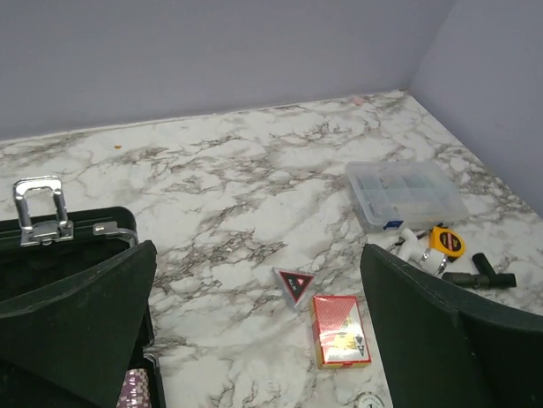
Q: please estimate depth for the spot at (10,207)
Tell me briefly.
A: Looks like 488 millimetres.
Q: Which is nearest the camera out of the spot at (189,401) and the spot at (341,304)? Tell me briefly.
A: The spot at (189,401), it seems.
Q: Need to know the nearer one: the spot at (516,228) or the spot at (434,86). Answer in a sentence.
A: It looks like the spot at (516,228) is nearer.
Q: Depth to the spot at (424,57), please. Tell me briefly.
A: Depth: 895 millimetres.
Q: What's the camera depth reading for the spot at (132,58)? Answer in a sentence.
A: I'd estimate 564 millimetres.
